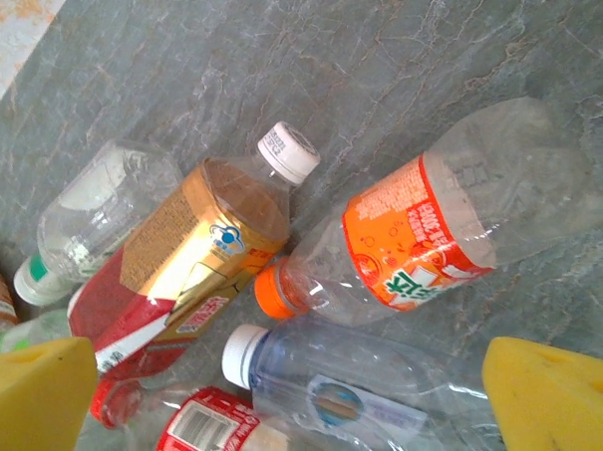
Suppose a tracker confused the two and placed the bottle @ [501, 187] at the white cap @ [294, 157]'s location. In the image, is its error toward the right or left?
left
Going by the picture, should the bottle @ [501, 187] be shifted right or left to make it more off-centre?
right
